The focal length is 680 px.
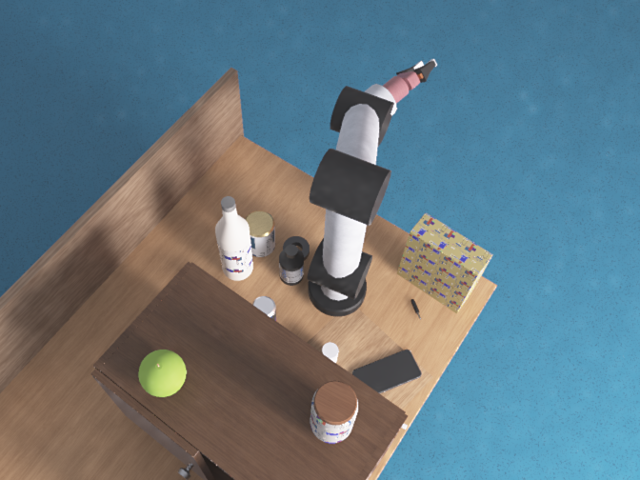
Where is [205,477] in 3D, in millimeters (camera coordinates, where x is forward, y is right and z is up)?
(1347, -230, -475)

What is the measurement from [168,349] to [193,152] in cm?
60.7

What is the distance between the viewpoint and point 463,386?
2.26m

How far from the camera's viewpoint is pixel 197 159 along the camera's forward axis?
172.3cm

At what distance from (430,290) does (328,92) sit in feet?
4.72

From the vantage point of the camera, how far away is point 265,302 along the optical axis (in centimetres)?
148.4

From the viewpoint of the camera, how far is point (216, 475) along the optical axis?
1.42 m

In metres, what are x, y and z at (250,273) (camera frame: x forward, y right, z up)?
(1.660, -0.172, -0.083)

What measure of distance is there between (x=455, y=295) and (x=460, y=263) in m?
0.14

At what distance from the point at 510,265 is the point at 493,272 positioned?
0.07 meters

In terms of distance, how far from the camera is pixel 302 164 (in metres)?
2.67

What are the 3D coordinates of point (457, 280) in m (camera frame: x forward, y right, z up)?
(1.518, 0.305, -0.090)

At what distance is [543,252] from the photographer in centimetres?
251.7

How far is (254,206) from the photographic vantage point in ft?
5.77

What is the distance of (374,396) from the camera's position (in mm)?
1224

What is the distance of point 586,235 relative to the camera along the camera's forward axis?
2559 mm

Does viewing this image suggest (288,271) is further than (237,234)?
Yes

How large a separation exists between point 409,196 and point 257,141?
0.64 m

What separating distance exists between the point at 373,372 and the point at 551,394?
979 mm
